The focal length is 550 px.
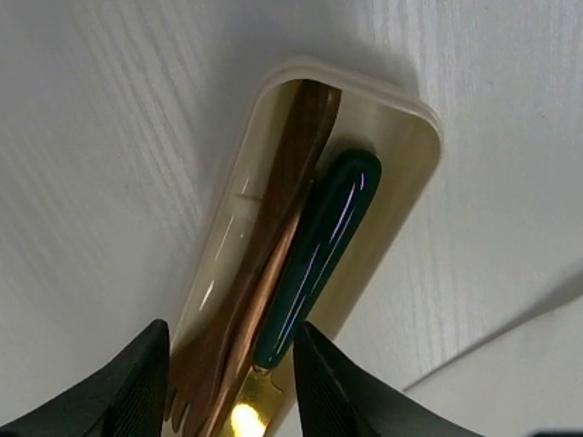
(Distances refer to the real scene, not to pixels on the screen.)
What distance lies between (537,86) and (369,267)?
6.9 centimetres

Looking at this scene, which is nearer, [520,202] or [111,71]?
[111,71]

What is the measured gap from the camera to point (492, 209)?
174mm

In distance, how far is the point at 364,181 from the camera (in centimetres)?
15.5

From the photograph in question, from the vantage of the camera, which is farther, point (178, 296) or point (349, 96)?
point (178, 296)

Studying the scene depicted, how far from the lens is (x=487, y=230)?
0.586 feet

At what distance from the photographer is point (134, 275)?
189 millimetres

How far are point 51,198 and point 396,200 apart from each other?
107 millimetres

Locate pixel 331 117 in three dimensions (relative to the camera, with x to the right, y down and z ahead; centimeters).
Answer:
(1.0, -2.6, 14.8)

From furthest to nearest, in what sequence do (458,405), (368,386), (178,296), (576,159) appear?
1. (458,405)
2. (178,296)
3. (576,159)
4. (368,386)

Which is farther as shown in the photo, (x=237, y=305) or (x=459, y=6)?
(x=237, y=305)

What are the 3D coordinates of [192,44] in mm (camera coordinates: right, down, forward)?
(-26, -45, 145)

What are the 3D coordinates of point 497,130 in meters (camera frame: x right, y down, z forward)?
(0.056, -0.024, 0.159)

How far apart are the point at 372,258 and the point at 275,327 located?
38mm

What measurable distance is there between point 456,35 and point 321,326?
103 millimetres

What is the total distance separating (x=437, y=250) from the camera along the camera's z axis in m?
0.183

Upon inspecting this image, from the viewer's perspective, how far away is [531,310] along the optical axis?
0.198 metres

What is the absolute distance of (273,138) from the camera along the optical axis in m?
0.156

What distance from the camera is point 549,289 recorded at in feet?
0.630

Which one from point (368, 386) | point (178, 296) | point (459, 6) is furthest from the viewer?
point (178, 296)

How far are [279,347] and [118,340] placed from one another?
0.223 ft

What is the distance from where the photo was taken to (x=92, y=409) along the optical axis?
8.1 centimetres

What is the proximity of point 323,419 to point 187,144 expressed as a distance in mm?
94
